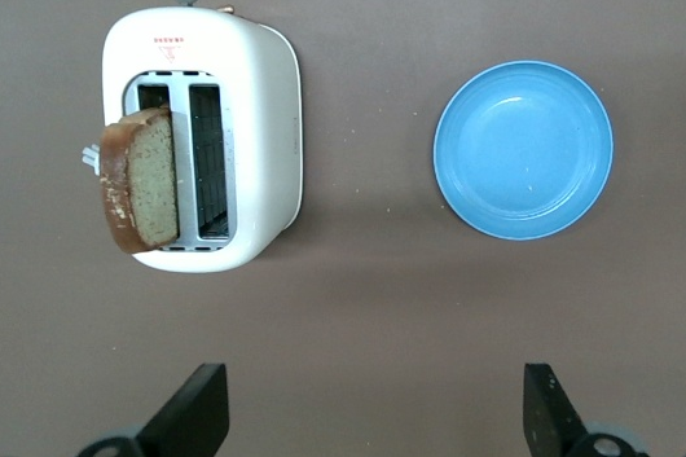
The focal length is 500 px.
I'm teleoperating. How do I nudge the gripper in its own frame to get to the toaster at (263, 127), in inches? 4 to the left, 3 up, 10 forward
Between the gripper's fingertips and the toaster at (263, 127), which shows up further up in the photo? the toaster at (263, 127)
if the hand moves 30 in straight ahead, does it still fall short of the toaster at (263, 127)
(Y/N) N
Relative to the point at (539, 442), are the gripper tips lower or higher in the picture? higher
